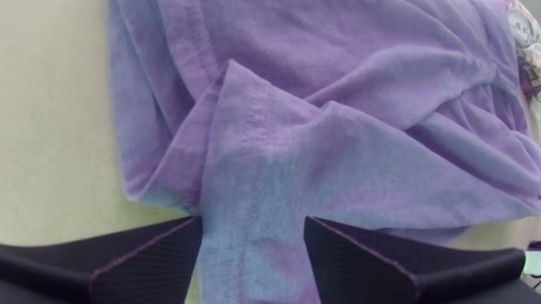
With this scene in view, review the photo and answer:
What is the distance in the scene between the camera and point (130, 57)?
0.121 m

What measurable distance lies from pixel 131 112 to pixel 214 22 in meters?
0.057

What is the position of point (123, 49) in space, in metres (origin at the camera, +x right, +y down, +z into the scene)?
(-0.070, -0.050, 0.121)

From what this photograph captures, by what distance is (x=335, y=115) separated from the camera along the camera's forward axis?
140mm

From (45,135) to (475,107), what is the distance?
1.163ft

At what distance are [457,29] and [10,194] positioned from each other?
1.334ft

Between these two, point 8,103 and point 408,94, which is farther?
point 408,94

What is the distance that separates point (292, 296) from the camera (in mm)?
137

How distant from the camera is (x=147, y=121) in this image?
0.122 meters

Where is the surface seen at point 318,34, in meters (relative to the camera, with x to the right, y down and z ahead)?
(0.029, -0.068, 0.157)

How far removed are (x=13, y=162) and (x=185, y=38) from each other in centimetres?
10.0

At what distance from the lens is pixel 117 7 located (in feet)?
0.397

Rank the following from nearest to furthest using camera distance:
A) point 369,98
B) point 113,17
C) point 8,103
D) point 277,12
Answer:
1. point 8,103
2. point 113,17
3. point 277,12
4. point 369,98

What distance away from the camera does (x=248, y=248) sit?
0.406ft

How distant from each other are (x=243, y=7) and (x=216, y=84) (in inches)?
1.75

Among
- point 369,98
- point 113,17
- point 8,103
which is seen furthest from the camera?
point 369,98

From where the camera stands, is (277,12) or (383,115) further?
(383,115)

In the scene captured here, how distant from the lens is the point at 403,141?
0.541 ft

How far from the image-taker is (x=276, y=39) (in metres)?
0.142

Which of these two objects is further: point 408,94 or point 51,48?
point 408,94

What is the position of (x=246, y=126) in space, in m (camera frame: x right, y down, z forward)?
(-0.010, -0.011, 0.121)

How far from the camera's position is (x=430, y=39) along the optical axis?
224 mm

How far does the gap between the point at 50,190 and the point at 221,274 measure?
8.6 cm
